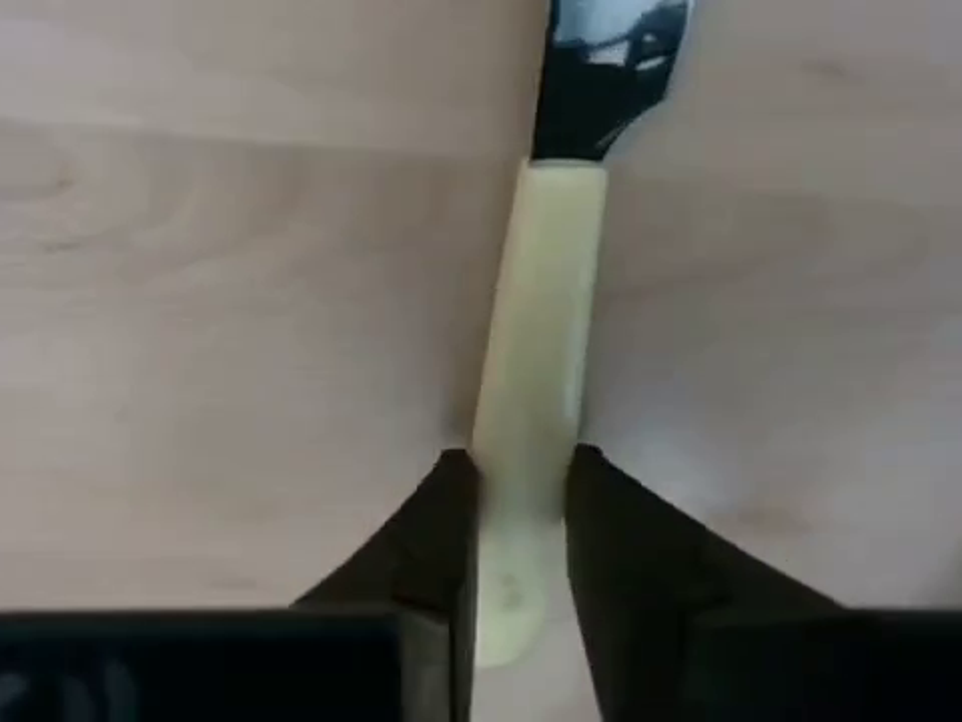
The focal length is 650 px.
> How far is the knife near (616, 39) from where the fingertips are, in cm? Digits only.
6.7
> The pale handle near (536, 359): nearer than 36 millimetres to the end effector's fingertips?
Yes.
